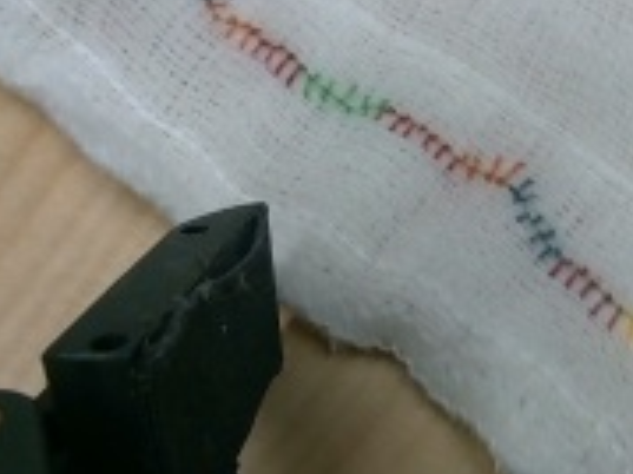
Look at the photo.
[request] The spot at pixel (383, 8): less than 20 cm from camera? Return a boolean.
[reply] true
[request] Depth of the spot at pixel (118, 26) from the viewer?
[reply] 13.2 cm
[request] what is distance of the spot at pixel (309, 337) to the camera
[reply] 10.8 cm
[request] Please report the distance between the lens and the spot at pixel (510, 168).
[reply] 11.2 cm
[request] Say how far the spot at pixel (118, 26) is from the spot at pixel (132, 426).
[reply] 8.2 cm
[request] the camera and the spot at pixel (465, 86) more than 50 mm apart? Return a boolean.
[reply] true
